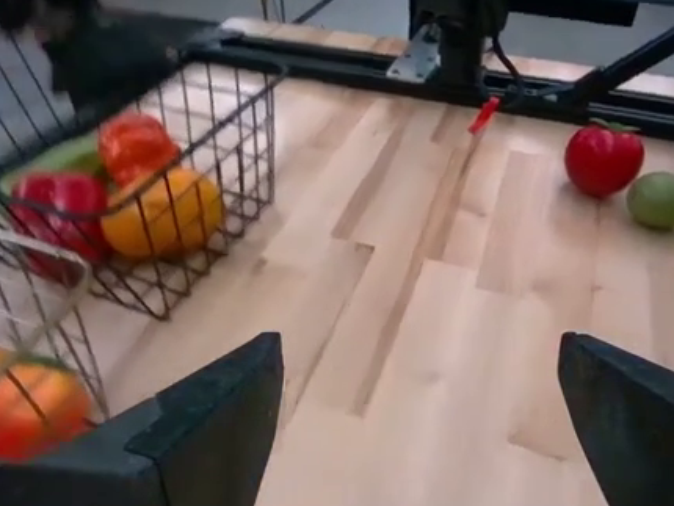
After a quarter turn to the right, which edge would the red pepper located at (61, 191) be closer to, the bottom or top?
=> top
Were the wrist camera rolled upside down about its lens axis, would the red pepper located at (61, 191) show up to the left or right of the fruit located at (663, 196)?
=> right
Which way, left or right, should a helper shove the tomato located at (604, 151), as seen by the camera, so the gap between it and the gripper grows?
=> right
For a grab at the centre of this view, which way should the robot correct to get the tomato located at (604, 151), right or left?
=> right
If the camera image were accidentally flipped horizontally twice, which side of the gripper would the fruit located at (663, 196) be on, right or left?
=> right
